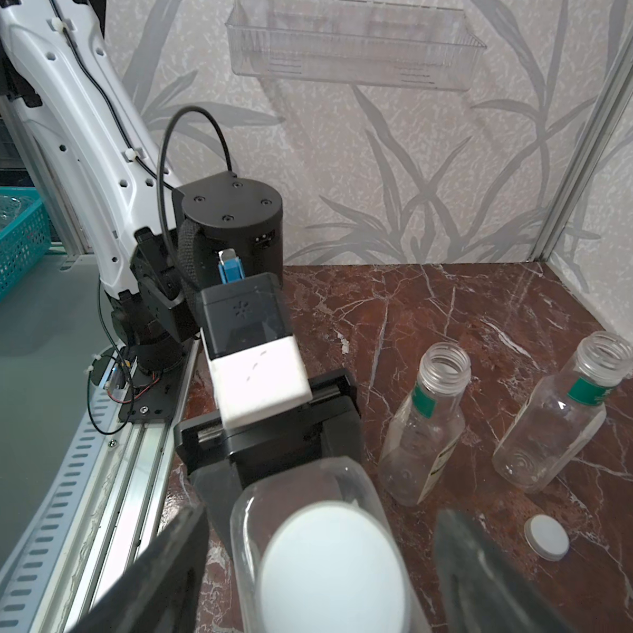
Horizontal alignment with the white label at (x=444, y=453) requires moving which way, left or right? -> Right
Where do I need to move, side to side and up and down, to be pointing at the white cap at (x=543, y=530)? Answer in cm. A rough figure will do. -> Right by 24 centimeters; down by 28 centimeters
Would the white label at (x=444, y=453) remain out ahead of the end effector after it moves 40 centimeters forward? Write 1 for yes and 0 for no. -> 0
